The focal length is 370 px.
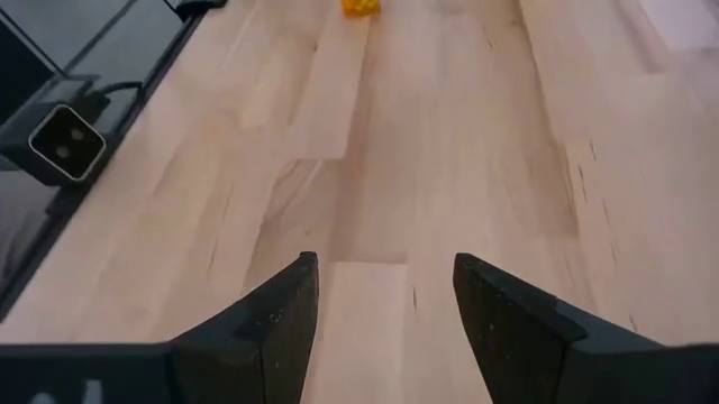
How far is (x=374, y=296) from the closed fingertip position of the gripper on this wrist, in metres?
0.092

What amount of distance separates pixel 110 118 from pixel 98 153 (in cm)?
4.0

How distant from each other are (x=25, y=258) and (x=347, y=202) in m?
0.222

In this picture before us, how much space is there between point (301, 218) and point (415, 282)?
0.082 m

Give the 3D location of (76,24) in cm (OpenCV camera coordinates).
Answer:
(-172.6, -110.3, 223.0)

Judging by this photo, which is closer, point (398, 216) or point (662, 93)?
point (398, 216)

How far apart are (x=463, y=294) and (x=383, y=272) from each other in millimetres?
106

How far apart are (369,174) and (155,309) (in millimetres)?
152

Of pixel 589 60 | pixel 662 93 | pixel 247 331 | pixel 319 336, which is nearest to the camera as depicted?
pixel 247 331

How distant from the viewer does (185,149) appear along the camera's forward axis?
28.6cm

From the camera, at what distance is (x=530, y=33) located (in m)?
0.305

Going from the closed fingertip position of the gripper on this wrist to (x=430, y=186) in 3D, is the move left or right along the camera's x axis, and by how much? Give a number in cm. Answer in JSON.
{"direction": "right", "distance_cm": 3.6}

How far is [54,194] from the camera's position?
27.3cm

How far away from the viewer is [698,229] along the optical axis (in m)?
0.190

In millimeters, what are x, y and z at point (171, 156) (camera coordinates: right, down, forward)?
(-144, -36, 283)

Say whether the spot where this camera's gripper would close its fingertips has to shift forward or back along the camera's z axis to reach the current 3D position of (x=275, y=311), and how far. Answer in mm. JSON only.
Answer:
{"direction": "back", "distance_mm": 40}

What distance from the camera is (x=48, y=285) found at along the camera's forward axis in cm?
23.0

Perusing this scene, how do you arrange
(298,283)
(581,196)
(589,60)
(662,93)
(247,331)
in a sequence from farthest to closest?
(589,60)
(662,93)
(581,196)
(298,283)
(247,331)

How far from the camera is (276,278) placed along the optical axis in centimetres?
8.6

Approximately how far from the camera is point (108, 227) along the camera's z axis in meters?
0.251

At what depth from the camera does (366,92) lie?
0.292 metres

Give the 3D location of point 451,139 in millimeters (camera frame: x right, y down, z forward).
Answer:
(64, -43, 251)

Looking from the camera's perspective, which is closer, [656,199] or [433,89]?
[656,199]

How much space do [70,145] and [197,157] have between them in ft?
0.282

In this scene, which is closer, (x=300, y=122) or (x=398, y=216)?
(x=398, y=216)

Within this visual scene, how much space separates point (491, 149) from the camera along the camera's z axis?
0.241 m

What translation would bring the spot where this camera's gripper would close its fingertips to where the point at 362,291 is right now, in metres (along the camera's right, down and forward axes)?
(-0.008, 0.029, 0.089)
